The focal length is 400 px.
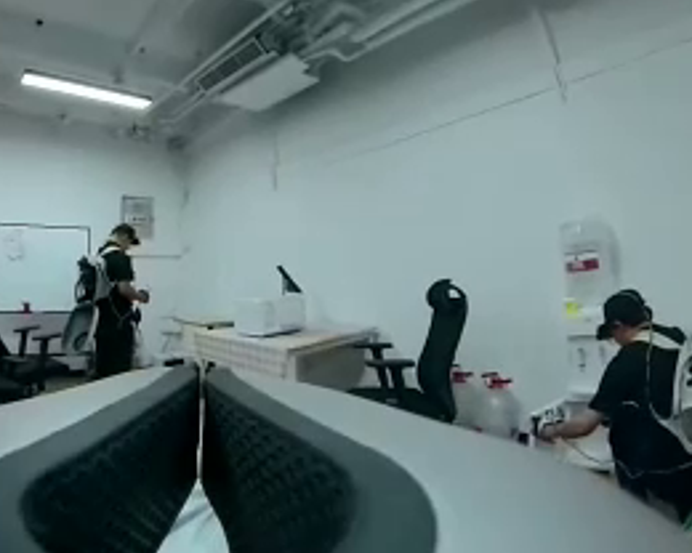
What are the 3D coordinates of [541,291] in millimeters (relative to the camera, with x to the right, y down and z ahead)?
(1186, 117, 2559)

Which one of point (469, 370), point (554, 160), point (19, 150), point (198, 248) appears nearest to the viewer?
point (554, 160)

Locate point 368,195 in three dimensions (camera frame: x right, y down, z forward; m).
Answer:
(0.195, -0.638, 3.282)

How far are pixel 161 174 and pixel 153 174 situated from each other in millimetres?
120

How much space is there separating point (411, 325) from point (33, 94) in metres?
4.259

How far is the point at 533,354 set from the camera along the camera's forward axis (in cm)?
260.2

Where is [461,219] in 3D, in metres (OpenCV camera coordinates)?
(0.792, -0.366, 2.842)

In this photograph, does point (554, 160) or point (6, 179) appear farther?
point (6, 179)

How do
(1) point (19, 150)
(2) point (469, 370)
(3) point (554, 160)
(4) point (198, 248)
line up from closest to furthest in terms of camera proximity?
(3) point (554, 160) < (2) point (469, 370) < (1) point (19, 150) < (4) point (198, 248)

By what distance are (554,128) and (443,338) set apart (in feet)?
4.654

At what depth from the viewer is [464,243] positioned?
284.1 cm

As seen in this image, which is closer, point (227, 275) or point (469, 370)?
point (469, 370)

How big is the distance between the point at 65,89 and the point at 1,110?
154.1 centimetres

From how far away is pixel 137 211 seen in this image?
14.587 ft

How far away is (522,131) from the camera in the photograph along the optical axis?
254.0cm

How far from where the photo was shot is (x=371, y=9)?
8.875 ft

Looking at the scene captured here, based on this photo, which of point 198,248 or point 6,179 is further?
point 198,248

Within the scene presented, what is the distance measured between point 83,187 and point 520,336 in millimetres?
4442

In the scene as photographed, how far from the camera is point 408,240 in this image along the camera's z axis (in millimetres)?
3106

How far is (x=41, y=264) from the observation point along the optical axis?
3.214 m

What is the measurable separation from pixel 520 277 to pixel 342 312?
4.679 ft

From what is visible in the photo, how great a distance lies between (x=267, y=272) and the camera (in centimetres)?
402.5

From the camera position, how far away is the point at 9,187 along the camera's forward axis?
3.200m
